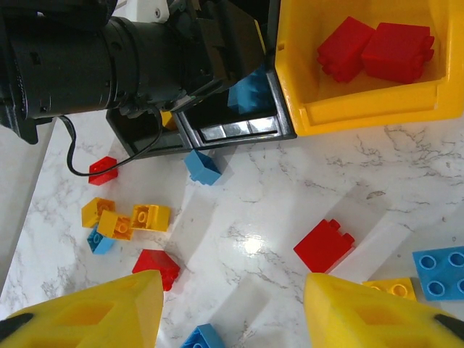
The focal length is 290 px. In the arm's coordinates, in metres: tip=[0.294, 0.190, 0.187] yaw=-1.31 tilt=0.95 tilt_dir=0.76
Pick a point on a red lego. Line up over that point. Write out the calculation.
Red lego: at (322, 249)
Spot straight below the gripper: (356, 286)
Offset right in the image: about -0.018 m
Offset up in the image: about 0.029 m
Image right, in the arm's axes = (cos(yaw), sin(yaw)) = (cos(-1.31), sin(-1.31)) = (0.258, -0.966)
Image up, in the arm's axes = (-sin(yaw), cos(yaw)) = (0.966, 0.258)
Move = offset right * image right + offset up * image up = -0.018 * (0.258, -0.966) + 0.029 * (0.966, 0.258) = (0.023, 0.025) m
New position = tip + move = (0.294, 0.190) + (0.023, 0.025) = (0.317, 0.215) m
Length of the move = sqrt(0.023^2 + 0.025^2) = 0.034 m
Lined up before the move (within 0.02 m)? 0.034 >= 0.02, so no
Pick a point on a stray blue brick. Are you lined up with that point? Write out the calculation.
Stray blue brick: at (438, 266)
Spot straight below the gripper: (356, 286)
Offset right in the image: about 0.057 m
Offset up in the image: about 0.013 m
Image right, in the arm's axes = (cos(yaw), sin(yaw)) = (cos(-1.31), sin(-1.31)) = (0.258, -0.966)
Image up, in the arm's axes = (-sin(yaw), cos(yaw)) = (0.966, 0.258)
Move = offset right * image right + offset up * image up = 0.057 * (0.258, -0.966) + 0.013 * (0.966, 0.258) = (0.027, -0.052) m
New position = tip + move = (0.294, 0.190) + (0.027, -0.052) = (0.321, 0.138) m
Length of the move = sqrt(0.027^2 + (-0.052)^2) = 0.059 m
Lined up (within 0.02 m)? 0.059 >= 0.02, so no
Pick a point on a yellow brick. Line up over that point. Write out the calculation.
Yellow brick: at (92, 210)
Spot straight below the gripper: (356, 286)
Offset right in the image: about -0.342 m
Offset up in the image: about 0.103 m
Image right, in the arm's axes = (cos(yaw), sin(yaw)) = (cos(-1.31), sin(-1.31)) = (0.258, -0.966)
Image up, in the arm's axes = (-sin(yaw), cos(yaw)) = (0.966, 0.258)
Move = offset right * image right + offset up * image up = -0.342 * (0.258, -0.966) + 0.103 * (0.966, 0.258) = (0.011, 0.357) m
New position = tip + move = (0.294, 0.190) + (0.011, 0.357) = (0.305, 0.547) m
Length of the move = sqrt(0.011^2 + 0.357^2) = 0.357 m
Lined up before the move (within 0.02 m)? 0.357 >= 0.02, so no
